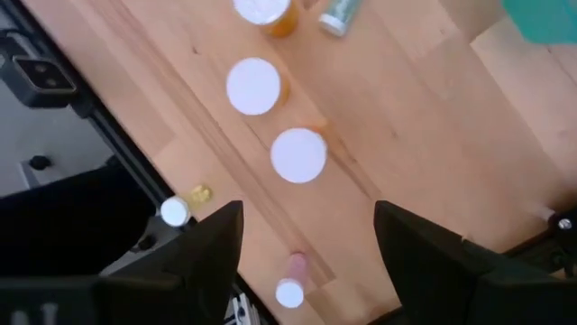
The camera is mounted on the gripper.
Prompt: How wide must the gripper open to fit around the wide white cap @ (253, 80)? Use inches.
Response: Roughly 1.7 inches.

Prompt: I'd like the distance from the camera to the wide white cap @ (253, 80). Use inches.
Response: Somewhere near 9.2 inches.

